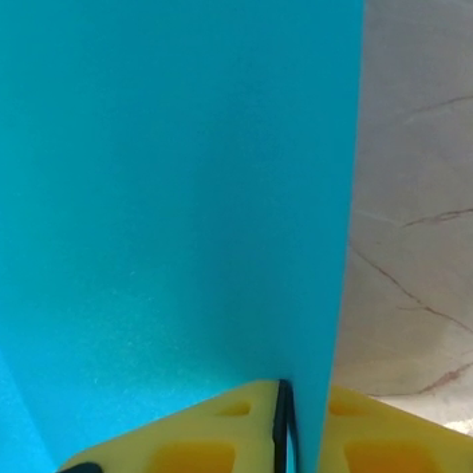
<question>Q: lateral offset of the teal paper @ 110,73 from the end effector's fingertips. (Unit: centimetres) Reply in plain English.</question>
<answer>2.7 cm to the left, more or less.</answer>
<question>Along the direction of approach, how far does the teal paper @ 110,73 lie ahead of the tips? (Unit: centimetres) Reply in plain English.</question>
<answer>1.1 cm from the fingertips.</answer>
<question>From the hand camera, give the teal paper @ 110,73's vertical offset from the gripper centerline. (Unit: centimetres) Reply in plain English.</question>
<answer>Jog 5.6 cm up.</answer>
